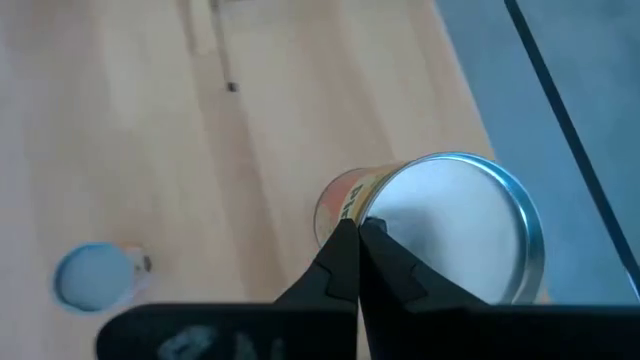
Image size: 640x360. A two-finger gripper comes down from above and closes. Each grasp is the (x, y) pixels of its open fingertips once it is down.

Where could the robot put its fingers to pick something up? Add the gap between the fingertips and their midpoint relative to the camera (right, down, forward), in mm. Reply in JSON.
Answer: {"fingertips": [[104, 232], [115, 317]], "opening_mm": 85, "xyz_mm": [-209, 97, 319]}

